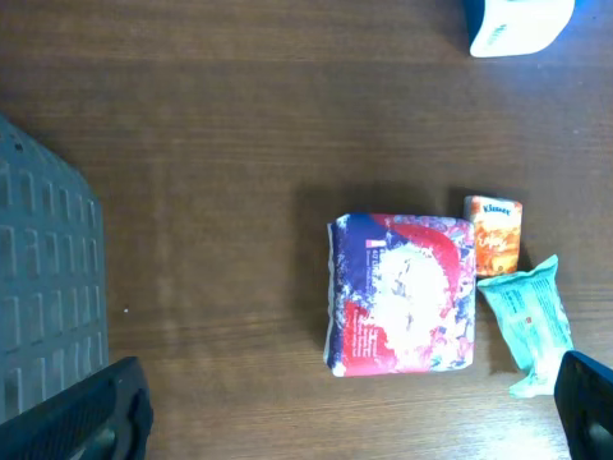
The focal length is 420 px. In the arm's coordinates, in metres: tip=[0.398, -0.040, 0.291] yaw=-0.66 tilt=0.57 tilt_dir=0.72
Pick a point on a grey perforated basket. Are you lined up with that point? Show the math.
Grey perforated basket: at (26, 311)
Spot straight below the gripper: (314, 299)
Offset right in the image ≈ -0.169 m
Offset up in the image ≈ 0.001 m
Image right, in the arm's axes = (cos(yaw), sin(yaw)) = (cos(-0.66), sin(-0.66)) = (0.790, -0.613)
Image up, in the arm's axes = (-sin(yaw), cos(yaw)) = (0.613, 0.790)
Move = offset right × image right + offset up × image up = -0.169 × (0.790, -0.613) + 0.001 × (0.613, 0.790) = (-0.133, 0.104) m
Goal = tip + move = (0.398, -0.040) + (-0.133, 0.104) = (0.265, 0.064) m
Length of the move = √((-0.133)² + 0.104²) = 0.169 m
Lined up (within 0.02 m)? 0.169 ≥ 0.02, so no
